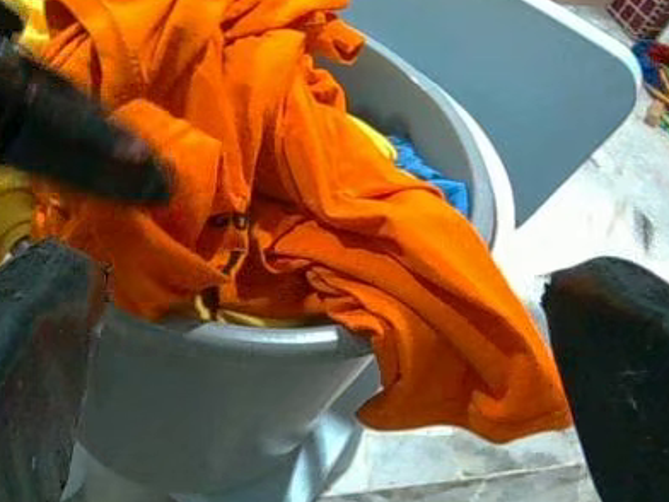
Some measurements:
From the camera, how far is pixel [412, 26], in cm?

58 centimeters

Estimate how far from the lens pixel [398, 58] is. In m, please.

0.56 meters

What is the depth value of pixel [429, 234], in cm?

34 centimeters

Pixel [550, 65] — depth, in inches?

22 inches

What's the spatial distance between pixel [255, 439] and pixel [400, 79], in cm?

29 centimeters

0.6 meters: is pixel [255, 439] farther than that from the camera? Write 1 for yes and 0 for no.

0

